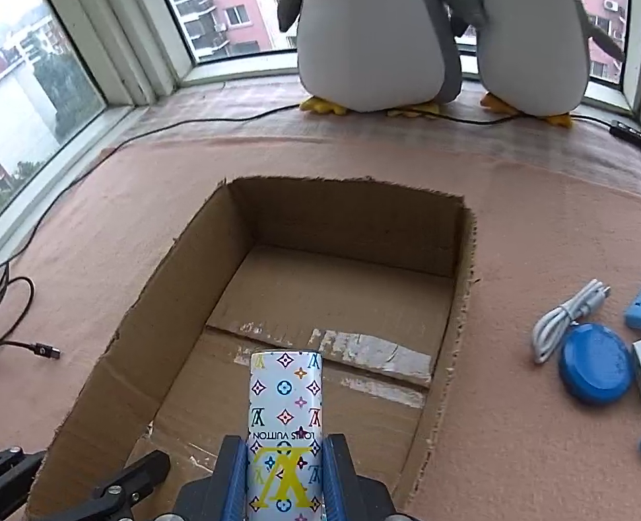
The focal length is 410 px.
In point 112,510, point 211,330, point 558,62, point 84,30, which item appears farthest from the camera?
point 84,30

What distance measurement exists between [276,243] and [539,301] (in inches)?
7.55

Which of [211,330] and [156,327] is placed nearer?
[156,327]

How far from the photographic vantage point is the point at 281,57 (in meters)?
0.566

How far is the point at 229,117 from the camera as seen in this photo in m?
0.499

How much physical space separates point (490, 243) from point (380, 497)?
0.778 ft

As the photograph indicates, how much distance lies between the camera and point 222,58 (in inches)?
24.05

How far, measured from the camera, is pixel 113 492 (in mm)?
151

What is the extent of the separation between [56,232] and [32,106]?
0.235 meters

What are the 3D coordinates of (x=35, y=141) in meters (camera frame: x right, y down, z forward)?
(-0.412, -0.203, 0.488)

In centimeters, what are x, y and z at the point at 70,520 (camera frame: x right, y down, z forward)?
(-10.8, 10.8, 12.5)

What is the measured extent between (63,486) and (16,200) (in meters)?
0.467

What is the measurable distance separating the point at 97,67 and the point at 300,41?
36.7 cm

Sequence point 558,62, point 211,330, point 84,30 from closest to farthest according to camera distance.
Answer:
1. point 211,330
2. point 558,62
3. point 84,30

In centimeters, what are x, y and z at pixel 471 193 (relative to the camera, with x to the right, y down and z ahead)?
(12.4, -5.9, 32.0)

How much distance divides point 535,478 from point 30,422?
14.22 inches

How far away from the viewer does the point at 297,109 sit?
475mm

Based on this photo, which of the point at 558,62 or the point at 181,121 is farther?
the point at 181,121

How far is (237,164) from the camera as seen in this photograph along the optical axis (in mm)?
409

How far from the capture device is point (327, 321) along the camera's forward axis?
0.253 m

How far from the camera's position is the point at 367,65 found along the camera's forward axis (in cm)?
38.5

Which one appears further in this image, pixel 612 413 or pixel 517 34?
pixel 517 34

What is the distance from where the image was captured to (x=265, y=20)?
0.537 metres
